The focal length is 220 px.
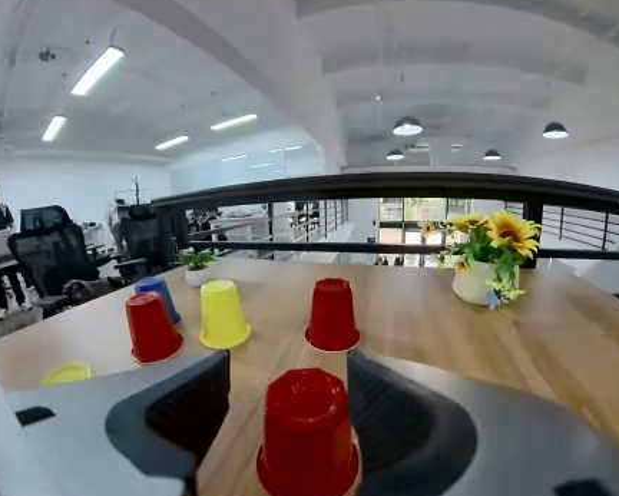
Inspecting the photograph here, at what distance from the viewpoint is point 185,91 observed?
135.64 inches

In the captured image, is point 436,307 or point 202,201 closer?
point 436,307

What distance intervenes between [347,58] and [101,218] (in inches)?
257.06

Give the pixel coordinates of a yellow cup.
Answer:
[222,316]

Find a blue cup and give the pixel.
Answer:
(162,288)

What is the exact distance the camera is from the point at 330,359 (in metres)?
0.243

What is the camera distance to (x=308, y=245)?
77.3 centimetres

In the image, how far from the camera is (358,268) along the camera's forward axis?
0.576 metres

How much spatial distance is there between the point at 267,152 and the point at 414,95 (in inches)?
150.59

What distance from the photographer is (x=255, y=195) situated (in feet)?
2.496

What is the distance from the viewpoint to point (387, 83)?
3.812 m

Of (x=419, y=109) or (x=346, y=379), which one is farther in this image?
(x=419, y=109)

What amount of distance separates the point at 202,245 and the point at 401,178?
0.850 metres

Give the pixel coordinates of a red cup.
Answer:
[305, 439]

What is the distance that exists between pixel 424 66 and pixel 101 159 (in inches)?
296.24

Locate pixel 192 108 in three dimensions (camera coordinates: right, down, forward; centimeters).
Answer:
(-267.7, -331.4, 413.1)

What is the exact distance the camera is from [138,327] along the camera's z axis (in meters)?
0.208

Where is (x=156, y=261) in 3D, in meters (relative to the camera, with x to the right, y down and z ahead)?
(-1.404, 0.126, 1.718)

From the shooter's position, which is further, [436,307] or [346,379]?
[436,307]

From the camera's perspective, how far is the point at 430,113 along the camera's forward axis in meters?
4.749
